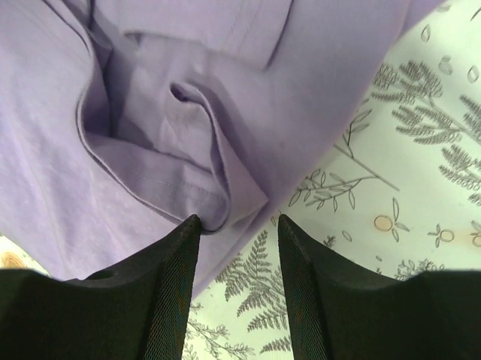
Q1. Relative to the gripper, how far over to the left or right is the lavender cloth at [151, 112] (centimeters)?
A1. Left: 4.9 cm.

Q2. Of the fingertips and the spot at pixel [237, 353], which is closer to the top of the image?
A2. The fingertips.

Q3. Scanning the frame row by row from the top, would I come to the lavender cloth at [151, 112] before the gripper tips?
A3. Yes.

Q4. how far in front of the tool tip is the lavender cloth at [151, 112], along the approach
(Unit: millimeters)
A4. 55 mm.

